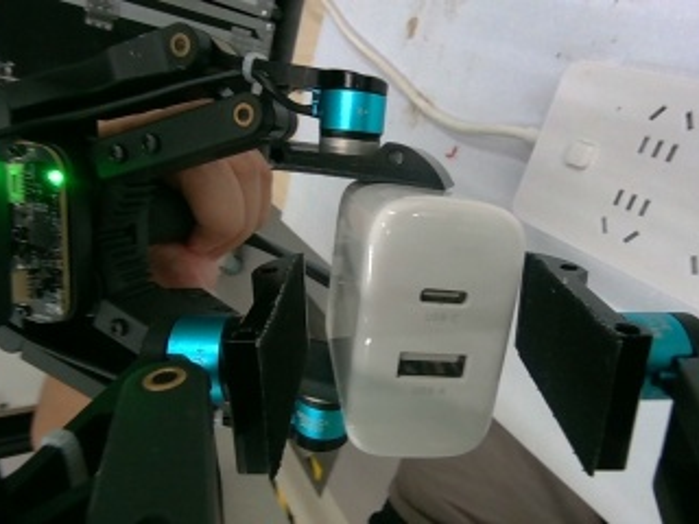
Measured from the camera, the point at (368, 346) is 4.7 inches away.
The camera is separated from the point at (383, 274) by 4.5 inches.
The camera sees the point at (496, 494) at a depth of 18.0 inches.
Between the point at (597, 405) and the point at (95, 278), the object deeper in the scene is the point at (95, 278).
The point at (483, 372) sits 4.6 inches from the camera.
